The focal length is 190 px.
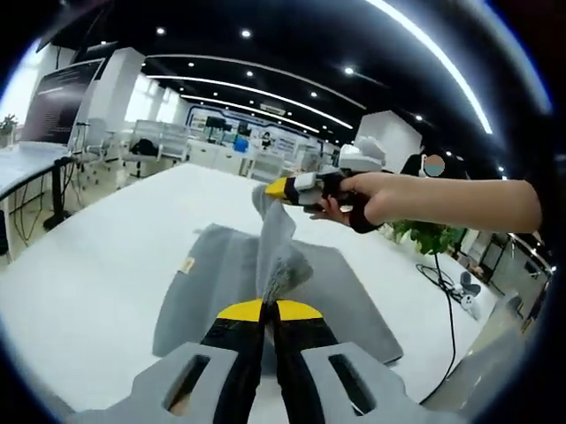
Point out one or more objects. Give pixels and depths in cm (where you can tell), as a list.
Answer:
- black cable [447,291]
- grey towel [345,296]: 34.0 cm
- plant [433,237]: 61.4 cm
- small tag [187,264]: 28.5 cm
- white table [106,256]

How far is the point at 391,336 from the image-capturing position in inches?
9.67

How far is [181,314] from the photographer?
0.193 metres

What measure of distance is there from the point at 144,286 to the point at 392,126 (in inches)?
158.62

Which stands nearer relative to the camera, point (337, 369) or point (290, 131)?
point (337, 369)

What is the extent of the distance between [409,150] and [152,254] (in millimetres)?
4149

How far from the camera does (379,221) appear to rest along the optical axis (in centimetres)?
19.5

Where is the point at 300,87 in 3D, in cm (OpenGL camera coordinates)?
(55.8, 308.8, -375.9)

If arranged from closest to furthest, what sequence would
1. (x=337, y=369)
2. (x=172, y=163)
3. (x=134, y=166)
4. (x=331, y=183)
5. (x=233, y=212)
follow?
(x=337, y=369), (x=331, y=183), (x=233, y=212), (x=134, y=166), (x=172, y=163)

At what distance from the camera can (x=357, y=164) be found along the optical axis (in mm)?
232

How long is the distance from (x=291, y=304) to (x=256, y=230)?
0.407 meters

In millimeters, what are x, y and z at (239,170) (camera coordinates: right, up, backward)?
(-566, 665, -2712)

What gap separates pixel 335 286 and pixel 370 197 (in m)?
0.234

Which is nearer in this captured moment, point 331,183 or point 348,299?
point 331,183

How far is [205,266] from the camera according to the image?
30.0 cm

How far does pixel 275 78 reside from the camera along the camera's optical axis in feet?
11.909

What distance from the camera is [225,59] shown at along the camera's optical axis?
9.831 ft

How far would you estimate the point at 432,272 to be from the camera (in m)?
0.618
